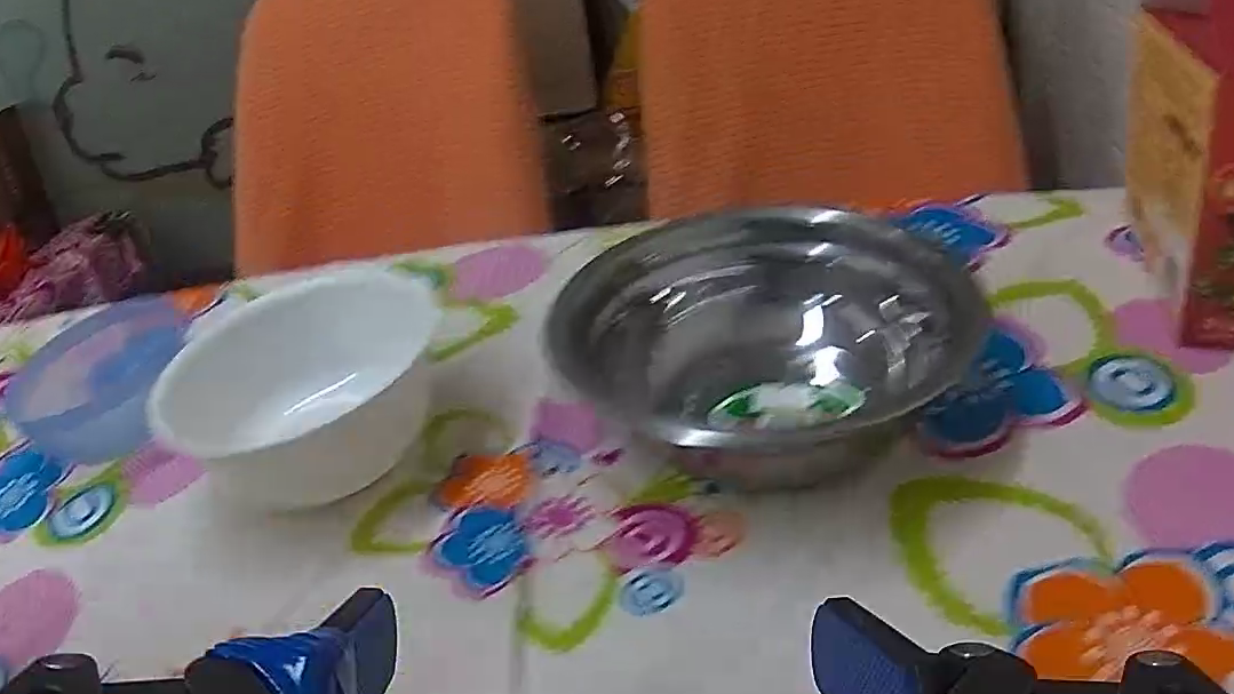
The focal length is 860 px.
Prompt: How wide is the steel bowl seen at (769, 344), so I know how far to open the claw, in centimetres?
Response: 13.2

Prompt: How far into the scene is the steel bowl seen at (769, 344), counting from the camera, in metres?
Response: 0.304

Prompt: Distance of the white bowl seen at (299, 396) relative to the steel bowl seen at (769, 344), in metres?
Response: 0.189

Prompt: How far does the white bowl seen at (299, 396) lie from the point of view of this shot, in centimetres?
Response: 33.4

